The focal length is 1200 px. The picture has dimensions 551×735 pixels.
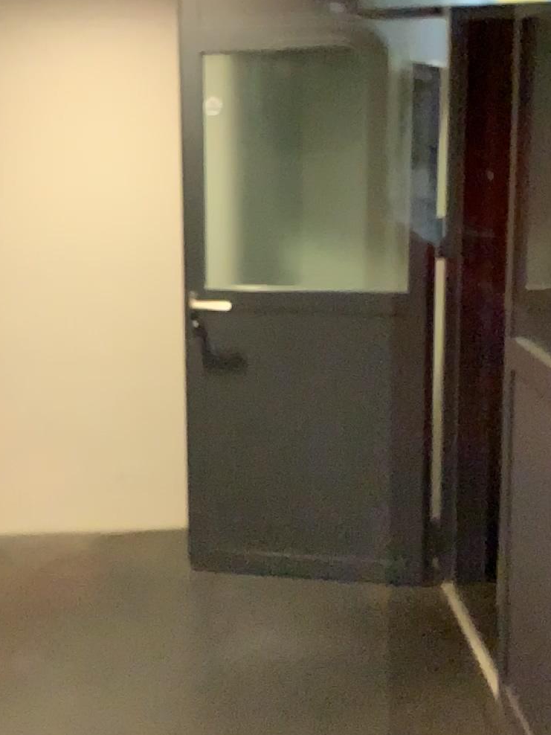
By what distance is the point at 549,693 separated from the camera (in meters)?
2.76

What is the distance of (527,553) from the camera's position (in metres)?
3.02

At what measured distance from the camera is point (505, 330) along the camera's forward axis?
128 inches

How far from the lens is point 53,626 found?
388 cm

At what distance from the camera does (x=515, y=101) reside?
3051 mm

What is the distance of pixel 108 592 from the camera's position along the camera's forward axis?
4.17m

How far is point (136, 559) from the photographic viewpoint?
4.49 m
